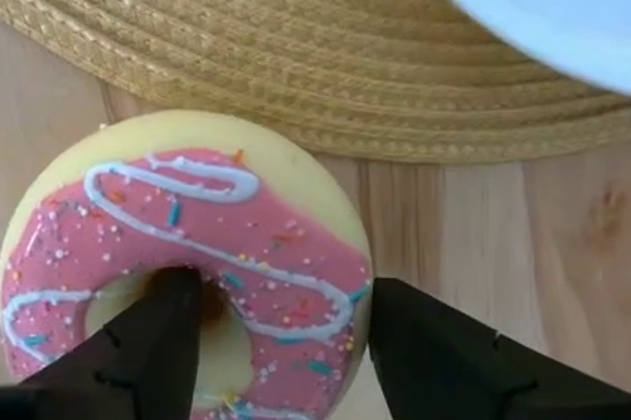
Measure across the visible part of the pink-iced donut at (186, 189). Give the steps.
Actual span ≈ 7.5 cm
Edge pixels: (29, 190), (353, 371)
Apparent span = √((353 - 29)² + (371 - 190)²) = 371 px
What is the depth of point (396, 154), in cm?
12.3
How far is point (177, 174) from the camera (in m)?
0.088
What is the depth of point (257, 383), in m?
0.100
